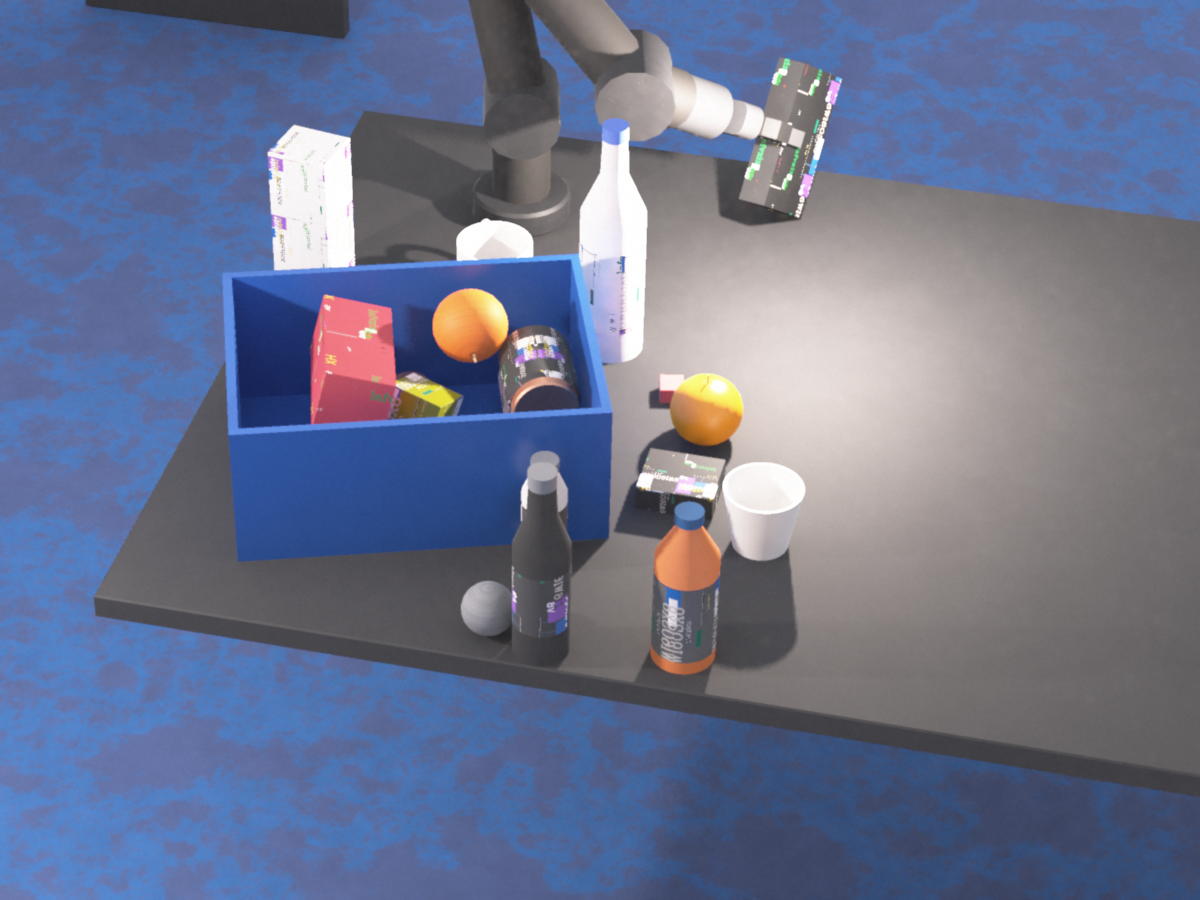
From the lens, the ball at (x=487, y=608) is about 300 centimeters away.
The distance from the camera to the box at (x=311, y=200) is 340 centimeters.
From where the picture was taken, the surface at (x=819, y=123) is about 364 centimeters away.
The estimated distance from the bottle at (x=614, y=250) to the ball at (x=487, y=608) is 53 centimeters.
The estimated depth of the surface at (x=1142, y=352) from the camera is 346 centimeters.
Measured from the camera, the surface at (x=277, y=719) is 394 centimeters away.
